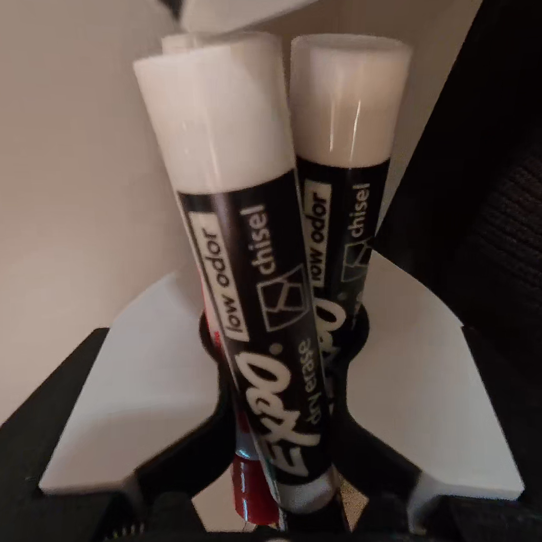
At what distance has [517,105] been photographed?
178mm

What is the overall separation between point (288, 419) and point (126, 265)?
108mm

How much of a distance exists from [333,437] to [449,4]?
5.32 inches

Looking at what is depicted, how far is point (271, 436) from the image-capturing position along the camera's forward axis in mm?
78

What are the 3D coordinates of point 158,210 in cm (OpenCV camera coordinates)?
(-4.0, -2.1, 15.2)

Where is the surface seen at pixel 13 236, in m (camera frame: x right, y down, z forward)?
(-0.091, -0.011, 0.151)

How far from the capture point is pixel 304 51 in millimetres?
62

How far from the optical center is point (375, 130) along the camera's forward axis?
2.53 inches

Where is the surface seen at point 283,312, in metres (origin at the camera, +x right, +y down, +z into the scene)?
(0.002, 0.007, 0.064)

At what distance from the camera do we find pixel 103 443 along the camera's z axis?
0.226 ft

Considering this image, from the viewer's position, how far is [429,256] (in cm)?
21.3

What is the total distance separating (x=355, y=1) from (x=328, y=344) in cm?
10.7

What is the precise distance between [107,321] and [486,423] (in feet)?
0.478

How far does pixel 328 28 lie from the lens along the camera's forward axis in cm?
13.1

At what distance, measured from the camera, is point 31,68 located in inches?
5.05

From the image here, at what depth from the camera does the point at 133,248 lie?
15.8 cm
